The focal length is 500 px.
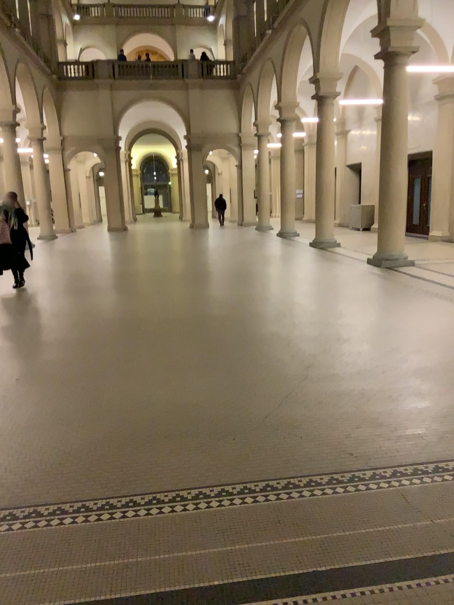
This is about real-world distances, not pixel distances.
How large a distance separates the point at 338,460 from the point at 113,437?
146 centimetres

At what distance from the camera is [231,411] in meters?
3.72

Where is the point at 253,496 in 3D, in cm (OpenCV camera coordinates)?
(14, 106, 266)

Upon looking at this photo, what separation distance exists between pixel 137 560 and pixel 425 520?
137 cm

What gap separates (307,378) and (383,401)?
722 mm

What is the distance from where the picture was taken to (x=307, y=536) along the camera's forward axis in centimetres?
233

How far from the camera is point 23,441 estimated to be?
10.9 ft

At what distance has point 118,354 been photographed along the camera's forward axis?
4980mm

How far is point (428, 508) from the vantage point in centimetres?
249

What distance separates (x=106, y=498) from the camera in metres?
2.67

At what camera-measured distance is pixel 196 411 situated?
12.3ft

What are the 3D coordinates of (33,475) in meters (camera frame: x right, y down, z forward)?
(-1.12, 1.04, 2.91)

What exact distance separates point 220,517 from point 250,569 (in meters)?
0.38

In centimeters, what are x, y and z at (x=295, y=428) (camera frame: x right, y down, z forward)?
(47, 90, 342)

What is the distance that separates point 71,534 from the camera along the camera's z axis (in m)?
2.40

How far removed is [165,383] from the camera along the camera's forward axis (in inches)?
168

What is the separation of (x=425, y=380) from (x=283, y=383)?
1154mm
